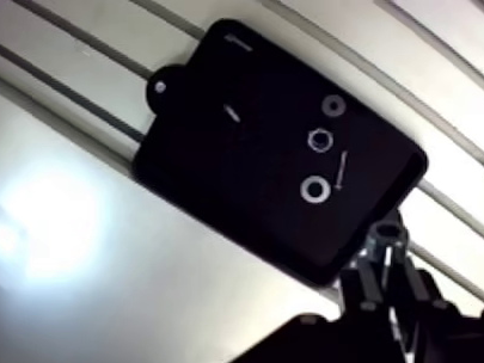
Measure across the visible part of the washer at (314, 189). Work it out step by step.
Physical span ≈ 2.5 cm
Edge pixels: (300, 189), (331, 189)
Span in pixels = 331 − 300 = 31 px
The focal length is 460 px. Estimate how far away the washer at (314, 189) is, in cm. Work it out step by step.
Distance from the camera = focal length × physical span / span in pixels = 460 × 2.5 / 31 = 37.1 cm
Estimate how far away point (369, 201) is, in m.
0.378
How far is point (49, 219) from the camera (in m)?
0.383
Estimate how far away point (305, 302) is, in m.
0.415
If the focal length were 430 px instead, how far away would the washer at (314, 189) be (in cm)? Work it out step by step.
Distance from the camera = focal length × physical span / span in pixels = 430 × 2.5 / 31 = 34.7 cm
